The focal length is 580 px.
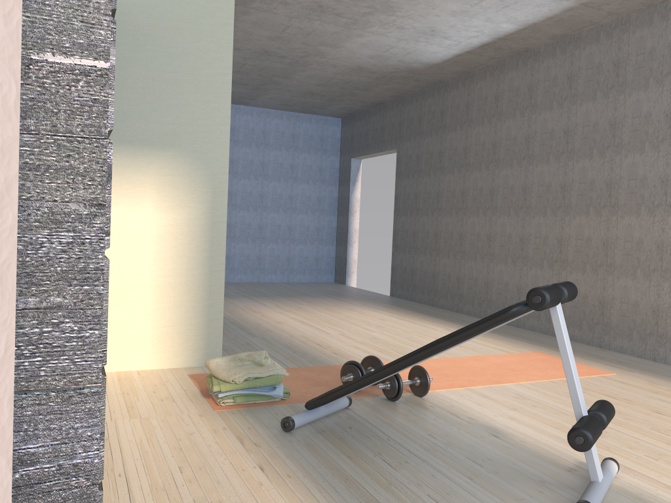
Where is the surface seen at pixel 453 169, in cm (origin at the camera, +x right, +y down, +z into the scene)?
(139, -97, 688)

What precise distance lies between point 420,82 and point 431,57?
1074 mm

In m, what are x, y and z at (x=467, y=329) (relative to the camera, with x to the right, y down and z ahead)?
(0.49, 0.29, 2.18)

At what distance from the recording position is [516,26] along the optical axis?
5124mm

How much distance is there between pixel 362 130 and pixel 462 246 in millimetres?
3177

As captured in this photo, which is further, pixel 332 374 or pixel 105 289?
pixel 332 374

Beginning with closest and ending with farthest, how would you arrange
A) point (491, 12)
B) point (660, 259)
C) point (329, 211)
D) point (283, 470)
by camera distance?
point (283, 470) < point (660, 259) < point (491, 12) < point (329, 211)

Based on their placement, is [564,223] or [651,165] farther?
[564,223]

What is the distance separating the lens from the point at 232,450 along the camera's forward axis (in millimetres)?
2357

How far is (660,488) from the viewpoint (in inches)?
85.6

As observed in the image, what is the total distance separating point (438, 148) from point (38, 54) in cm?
686

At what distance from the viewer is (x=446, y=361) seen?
4164 millimetres

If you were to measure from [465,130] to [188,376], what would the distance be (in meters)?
4.54

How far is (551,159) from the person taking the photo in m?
5.48

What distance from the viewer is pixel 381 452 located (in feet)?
7.89

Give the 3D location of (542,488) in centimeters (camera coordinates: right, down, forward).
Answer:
(76, 87, 213)

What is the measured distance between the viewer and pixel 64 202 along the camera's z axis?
1.96ft

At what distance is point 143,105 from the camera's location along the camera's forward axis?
3.48 metres

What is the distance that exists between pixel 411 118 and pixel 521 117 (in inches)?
83.4

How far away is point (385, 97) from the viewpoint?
8.11 metres

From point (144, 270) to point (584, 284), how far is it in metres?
3.70

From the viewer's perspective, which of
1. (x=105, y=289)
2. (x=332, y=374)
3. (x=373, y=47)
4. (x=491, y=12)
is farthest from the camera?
(x=373, y=47)

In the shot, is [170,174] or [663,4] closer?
[170,174]
